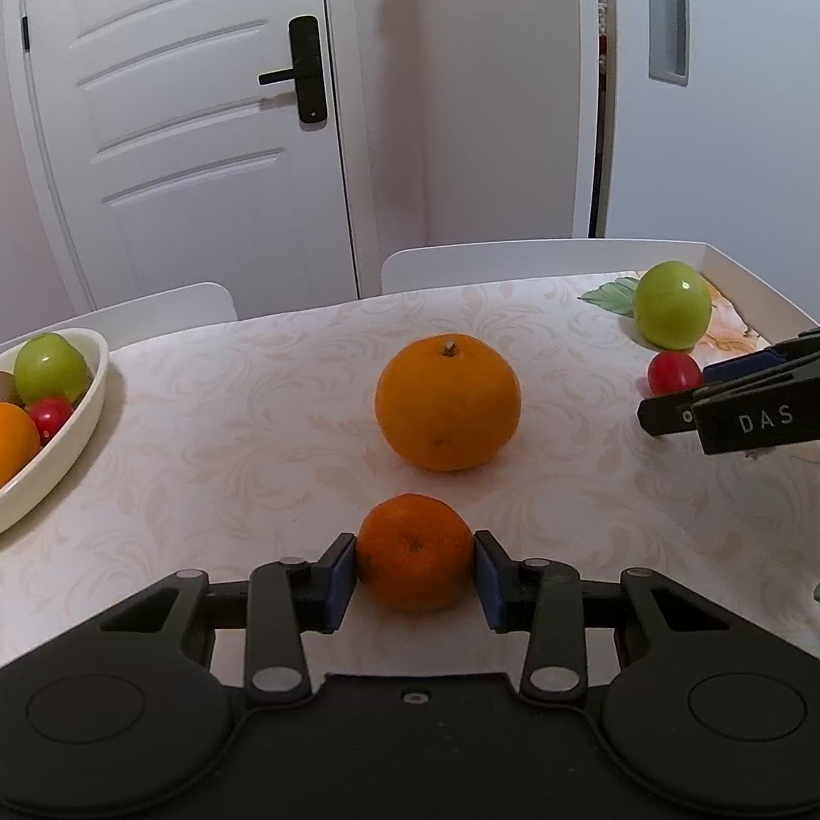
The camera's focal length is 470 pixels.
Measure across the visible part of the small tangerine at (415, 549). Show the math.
True span ≈ 3.8 cm
Opposite edges: (415, 494), (415, 615)
Span in pixels = 615 − 494 = 121 px
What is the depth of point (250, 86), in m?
0.797
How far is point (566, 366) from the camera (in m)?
0.254
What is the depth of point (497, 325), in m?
0.289
